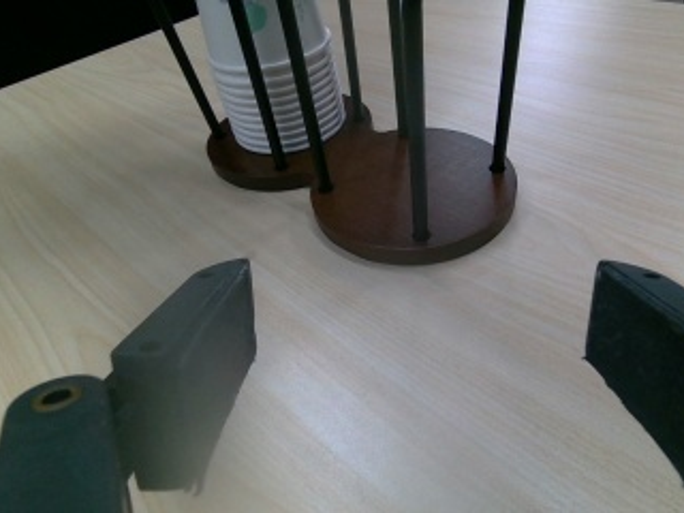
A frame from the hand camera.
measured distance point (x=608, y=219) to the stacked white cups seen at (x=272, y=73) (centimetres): 18.6
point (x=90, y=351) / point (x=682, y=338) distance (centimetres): 21.5
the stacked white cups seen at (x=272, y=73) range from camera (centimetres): 24.8
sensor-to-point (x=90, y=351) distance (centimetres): 20.8
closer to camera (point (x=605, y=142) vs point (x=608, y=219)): point (x=608, y=219)
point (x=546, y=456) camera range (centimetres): 14.2
